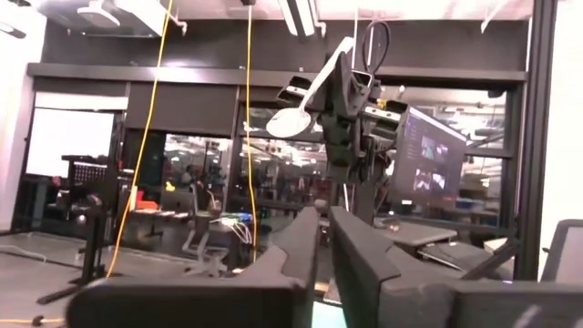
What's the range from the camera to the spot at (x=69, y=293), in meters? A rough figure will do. 2.46 m, roughly.
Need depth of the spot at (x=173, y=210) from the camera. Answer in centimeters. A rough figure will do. Somewhere near 241 cm.
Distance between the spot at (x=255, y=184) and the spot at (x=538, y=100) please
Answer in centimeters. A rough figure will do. 324 cm or so.
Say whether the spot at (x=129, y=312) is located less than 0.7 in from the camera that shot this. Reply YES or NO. NO
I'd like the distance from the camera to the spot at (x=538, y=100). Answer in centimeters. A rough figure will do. The depth is 68 cm.
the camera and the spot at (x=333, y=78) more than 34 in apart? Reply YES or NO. NO
